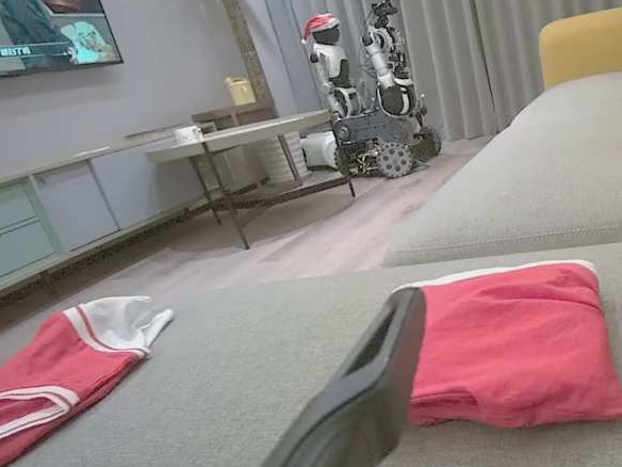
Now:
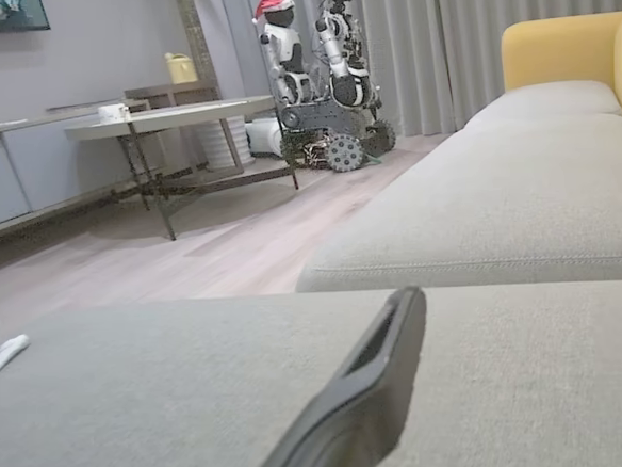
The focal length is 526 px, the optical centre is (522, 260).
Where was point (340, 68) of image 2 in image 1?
[387, 79]
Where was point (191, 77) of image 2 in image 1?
[250, 98]
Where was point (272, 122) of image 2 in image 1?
[325, 135]
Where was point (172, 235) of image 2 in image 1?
[245, 244]
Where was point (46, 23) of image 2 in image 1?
[119, 58]
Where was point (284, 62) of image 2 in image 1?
[333, 78]
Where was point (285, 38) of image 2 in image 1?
[333, 56]
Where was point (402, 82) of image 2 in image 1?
[444, 89]
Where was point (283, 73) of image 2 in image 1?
[333, 88]
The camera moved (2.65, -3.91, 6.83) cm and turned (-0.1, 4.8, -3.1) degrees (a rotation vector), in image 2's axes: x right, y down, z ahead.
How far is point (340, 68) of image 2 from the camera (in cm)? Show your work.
Same point in image 1: (387, 79)
Lens distortion: small
Without the rotation = (387, 79) rotated by (0.1, -4.8, 3.1) degrees = (349, 65)
Disparity in x = 349 − 340 = 9 px, too small to triangulate
Depth by eye ≈ 284.2 cm
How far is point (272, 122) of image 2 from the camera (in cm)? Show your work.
Same point in image 1: (325, 135)
Lens distortion: small
Without the rotation = (325, 135) rotated by (0.1, -4.8, 3.1) degrees = (280, 118)
Disparity in x = 280 − 272 = 8 px, too small to triangulate
Depth by eye ≈ 331.5 cm
